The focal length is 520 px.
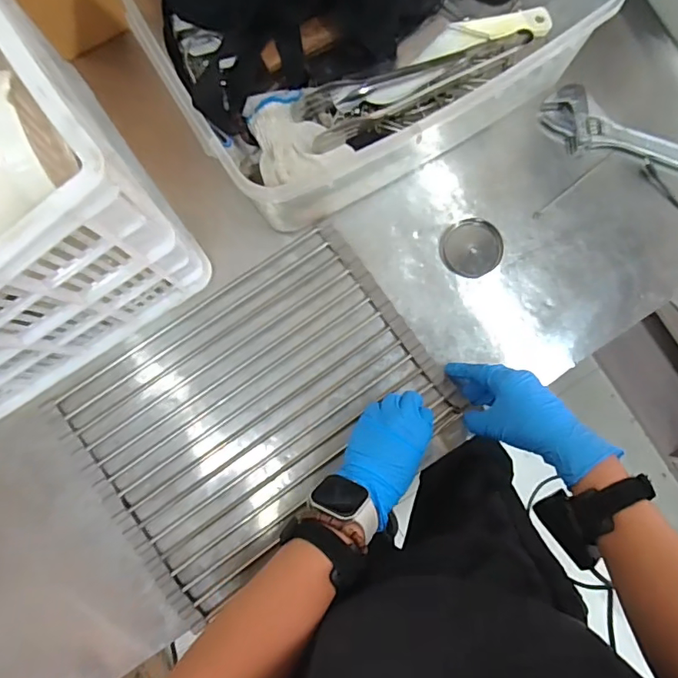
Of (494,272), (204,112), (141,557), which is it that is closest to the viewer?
(204,112)

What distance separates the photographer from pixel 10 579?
21.57 inches

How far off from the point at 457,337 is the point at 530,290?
0.102 m

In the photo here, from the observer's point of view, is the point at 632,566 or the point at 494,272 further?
the point at 494,272

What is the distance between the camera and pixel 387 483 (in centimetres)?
46.7

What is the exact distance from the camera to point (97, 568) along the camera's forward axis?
540 millimetres

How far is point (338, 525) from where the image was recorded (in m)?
0.420

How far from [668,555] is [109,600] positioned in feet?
1.707

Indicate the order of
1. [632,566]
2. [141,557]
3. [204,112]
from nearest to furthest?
[632,566] < [204,112] < [141,557]

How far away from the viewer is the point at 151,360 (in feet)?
1.922

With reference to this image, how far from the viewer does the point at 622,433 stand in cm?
131.4

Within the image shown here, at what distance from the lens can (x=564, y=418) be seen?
0.442 metres

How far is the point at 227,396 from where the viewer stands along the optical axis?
57.5 centimetres

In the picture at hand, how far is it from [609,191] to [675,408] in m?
0.883

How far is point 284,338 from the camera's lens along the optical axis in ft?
1.904

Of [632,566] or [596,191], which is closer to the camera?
[632,566]

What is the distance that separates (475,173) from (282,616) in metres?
0.511

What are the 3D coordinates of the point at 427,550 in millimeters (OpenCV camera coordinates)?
(87, 208, 484)

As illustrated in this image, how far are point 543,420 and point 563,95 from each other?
1.332 ft

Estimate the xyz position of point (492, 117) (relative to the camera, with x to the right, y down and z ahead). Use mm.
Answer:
(183, -257, 615)

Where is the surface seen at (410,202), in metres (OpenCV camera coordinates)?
(0.086, -0.156, 0.610)

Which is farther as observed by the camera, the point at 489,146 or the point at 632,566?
the point at 489,146

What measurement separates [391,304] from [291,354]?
126mm
